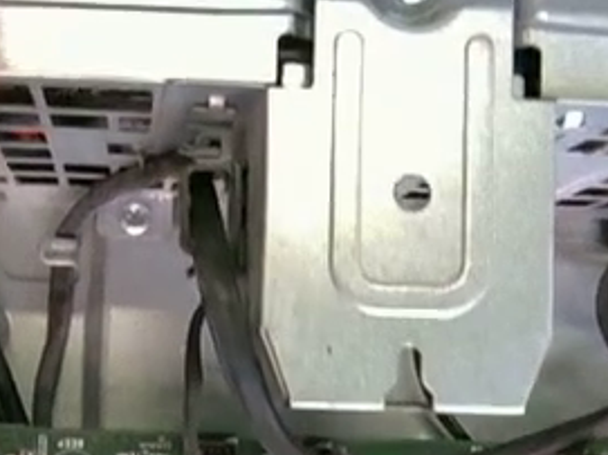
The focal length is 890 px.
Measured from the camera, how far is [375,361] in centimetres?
14.7

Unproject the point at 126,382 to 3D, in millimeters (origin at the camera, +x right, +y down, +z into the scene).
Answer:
(-47, 41, 230)

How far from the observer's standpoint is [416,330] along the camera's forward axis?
14.9cm

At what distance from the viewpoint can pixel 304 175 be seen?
0.150 meters

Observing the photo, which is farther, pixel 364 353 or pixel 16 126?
pixel 16 126

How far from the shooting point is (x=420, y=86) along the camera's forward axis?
0.156 metres

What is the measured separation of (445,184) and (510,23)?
0.029 m

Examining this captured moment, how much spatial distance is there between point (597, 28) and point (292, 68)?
51 mm

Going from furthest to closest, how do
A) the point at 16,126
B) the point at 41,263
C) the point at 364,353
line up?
the point at 41,263, the point at 16,126, the point at 364,353

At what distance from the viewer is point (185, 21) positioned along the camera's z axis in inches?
5.97

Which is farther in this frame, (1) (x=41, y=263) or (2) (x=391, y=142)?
(1) (x=41, y=263)

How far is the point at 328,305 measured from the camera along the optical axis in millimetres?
147

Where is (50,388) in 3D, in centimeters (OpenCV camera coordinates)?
(-6.6, 4.2, 22.4)

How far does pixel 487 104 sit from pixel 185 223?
56 millimetres

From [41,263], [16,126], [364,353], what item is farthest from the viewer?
[41,263]

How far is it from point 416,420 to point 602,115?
0.103 meters

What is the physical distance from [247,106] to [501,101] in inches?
1.64

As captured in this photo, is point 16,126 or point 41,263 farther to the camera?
point 41,263

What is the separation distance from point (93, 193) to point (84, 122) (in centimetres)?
5.0

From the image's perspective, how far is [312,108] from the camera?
152 millimetres

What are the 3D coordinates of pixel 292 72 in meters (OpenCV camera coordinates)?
(-0.002, -0.025, 0.156)

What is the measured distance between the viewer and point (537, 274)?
15.4cm

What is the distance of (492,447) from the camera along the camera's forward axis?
0.745 feet
